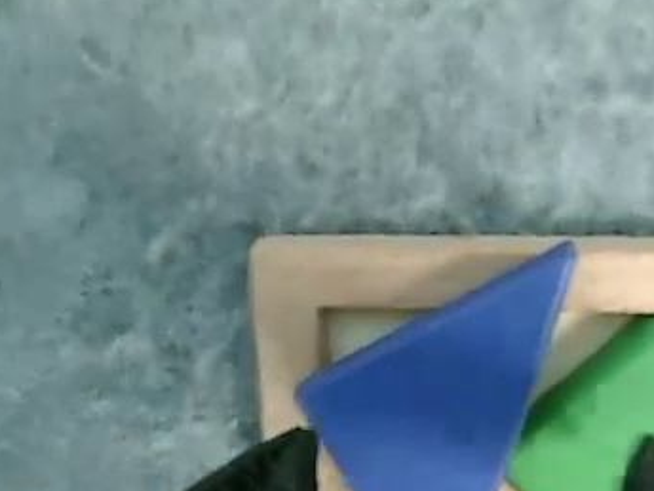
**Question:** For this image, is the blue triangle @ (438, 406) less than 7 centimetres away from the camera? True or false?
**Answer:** False

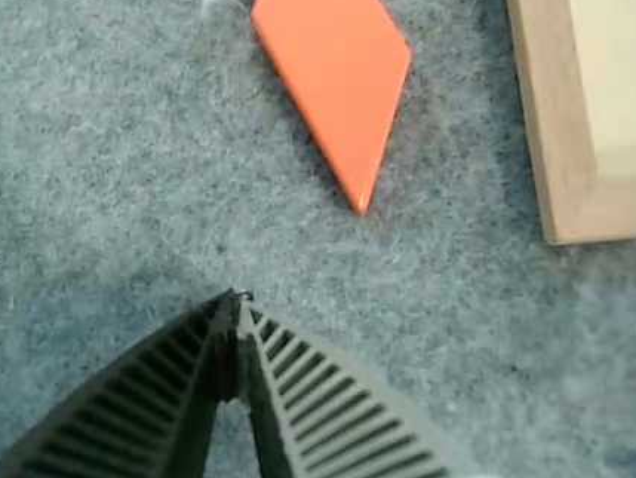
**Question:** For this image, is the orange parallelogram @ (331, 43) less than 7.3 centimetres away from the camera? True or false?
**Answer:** False

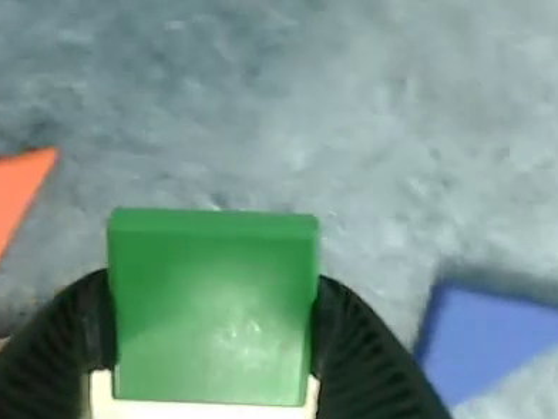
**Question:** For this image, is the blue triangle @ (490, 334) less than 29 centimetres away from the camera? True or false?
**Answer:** True

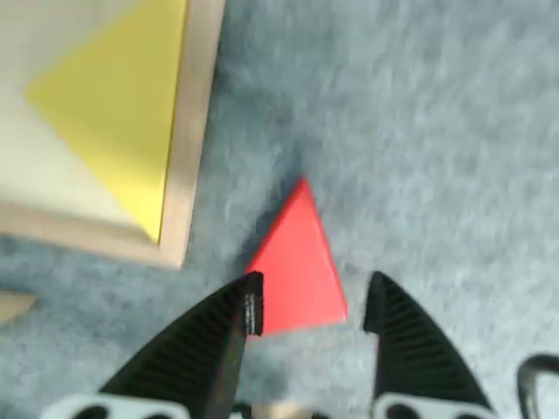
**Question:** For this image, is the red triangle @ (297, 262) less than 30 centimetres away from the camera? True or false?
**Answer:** True

